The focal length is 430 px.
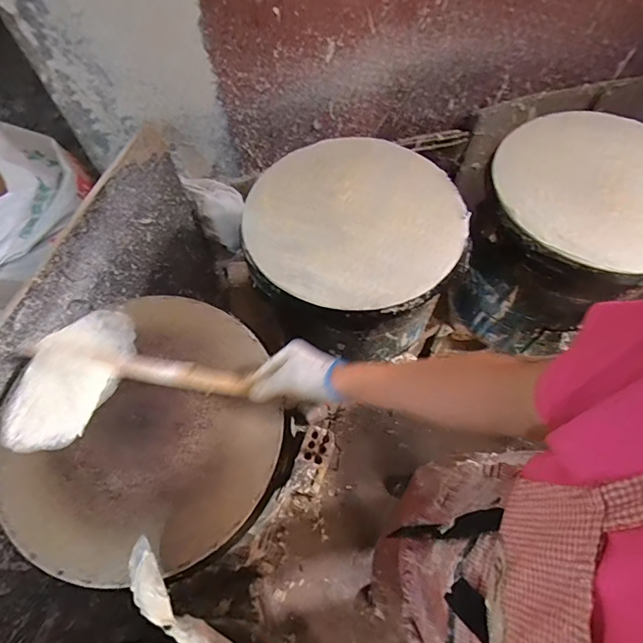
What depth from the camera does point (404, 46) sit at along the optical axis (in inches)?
30.28

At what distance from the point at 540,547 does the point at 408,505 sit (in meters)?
0.435

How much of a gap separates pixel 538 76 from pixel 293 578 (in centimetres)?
124.7

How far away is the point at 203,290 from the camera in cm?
107.1

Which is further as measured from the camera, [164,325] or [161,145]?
[161,145]

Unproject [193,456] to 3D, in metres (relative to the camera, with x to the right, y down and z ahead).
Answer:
(-0.160, 0.168, 0.536)

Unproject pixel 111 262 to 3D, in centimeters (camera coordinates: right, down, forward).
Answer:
(-37.6, -10.6, 77.2)

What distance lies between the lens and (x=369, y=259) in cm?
66.5

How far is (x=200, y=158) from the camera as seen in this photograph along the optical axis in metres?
0.939

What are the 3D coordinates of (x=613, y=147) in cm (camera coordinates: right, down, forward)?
(47.1, -28.1, 69.5)

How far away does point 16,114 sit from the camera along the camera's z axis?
1.555 m

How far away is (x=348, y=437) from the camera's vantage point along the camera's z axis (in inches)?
46.78

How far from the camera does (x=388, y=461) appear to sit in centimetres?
119.1

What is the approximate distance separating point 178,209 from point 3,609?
0.747 m

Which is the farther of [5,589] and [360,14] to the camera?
[360,14]

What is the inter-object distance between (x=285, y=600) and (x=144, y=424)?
2.467ft

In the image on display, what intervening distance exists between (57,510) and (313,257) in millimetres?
464

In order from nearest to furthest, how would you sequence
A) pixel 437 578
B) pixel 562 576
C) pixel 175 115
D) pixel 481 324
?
1. pixel 562 576
2. pixel 437 578
3. pixel 175 115
4. pixel 481 324

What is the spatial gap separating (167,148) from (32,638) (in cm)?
88.4

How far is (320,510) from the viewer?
1.146 m

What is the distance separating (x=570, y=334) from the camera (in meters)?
0.798

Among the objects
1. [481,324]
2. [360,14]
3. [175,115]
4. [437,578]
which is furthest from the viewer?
[481,324]

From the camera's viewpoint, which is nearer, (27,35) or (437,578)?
(437,578)
